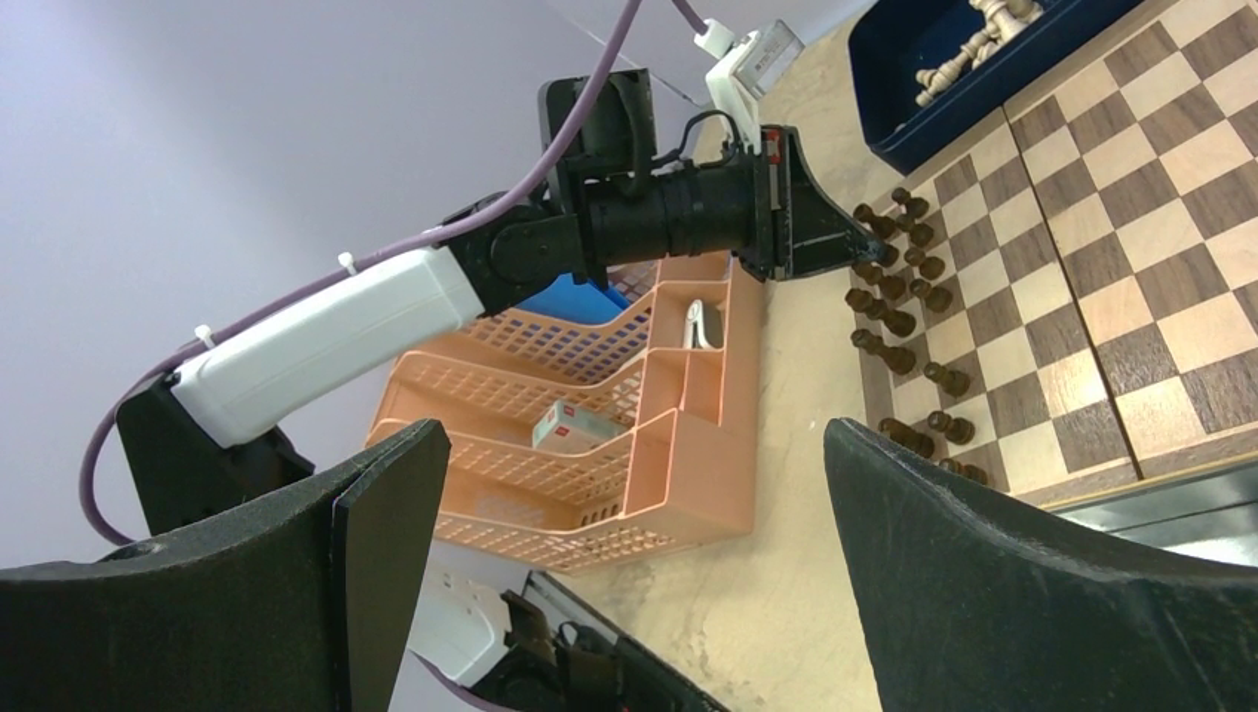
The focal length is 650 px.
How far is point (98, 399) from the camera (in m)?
0.65
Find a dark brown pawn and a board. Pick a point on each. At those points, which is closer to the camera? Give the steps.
Dark brown pawn: at (954, 381), depth ≈ 37.8 cm
Board: at (1046, 445), depth ≈ 32.7 cm
Compare the depths: 32.7 < 37.8
Closer: board
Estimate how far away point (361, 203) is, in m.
0.78
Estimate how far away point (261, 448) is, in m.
0.41
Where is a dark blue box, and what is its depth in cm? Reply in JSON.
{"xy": [910, 33], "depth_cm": 57.8}
